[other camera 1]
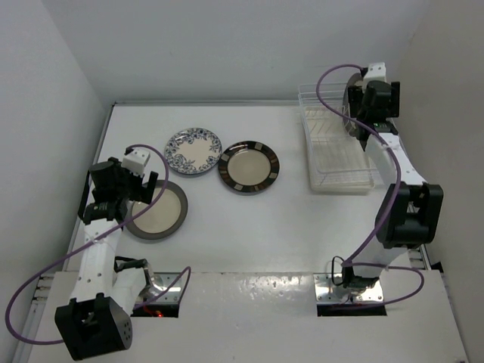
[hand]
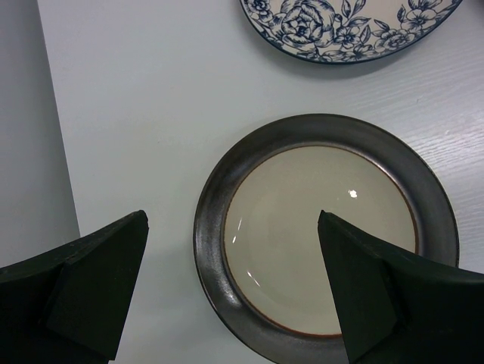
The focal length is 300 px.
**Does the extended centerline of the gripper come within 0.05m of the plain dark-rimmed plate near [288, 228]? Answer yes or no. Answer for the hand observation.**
No.

